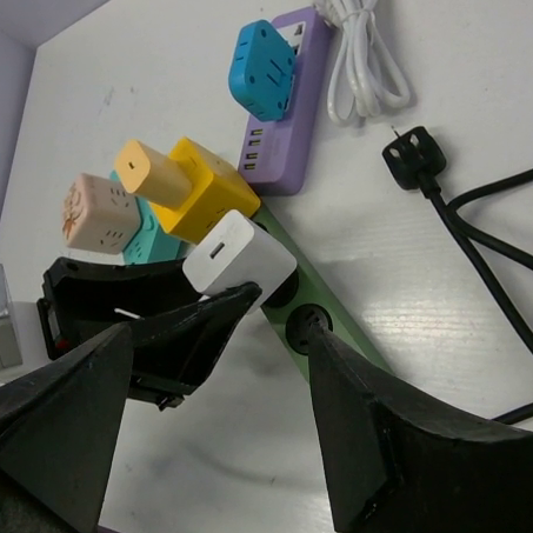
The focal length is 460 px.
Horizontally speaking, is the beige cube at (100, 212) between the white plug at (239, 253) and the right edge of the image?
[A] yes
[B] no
[B]

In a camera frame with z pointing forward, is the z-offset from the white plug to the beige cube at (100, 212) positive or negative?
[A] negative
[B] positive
[B]

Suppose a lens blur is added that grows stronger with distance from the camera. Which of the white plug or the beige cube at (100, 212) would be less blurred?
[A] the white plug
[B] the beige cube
[A]

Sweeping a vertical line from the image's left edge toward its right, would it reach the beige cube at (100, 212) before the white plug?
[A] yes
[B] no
[A]

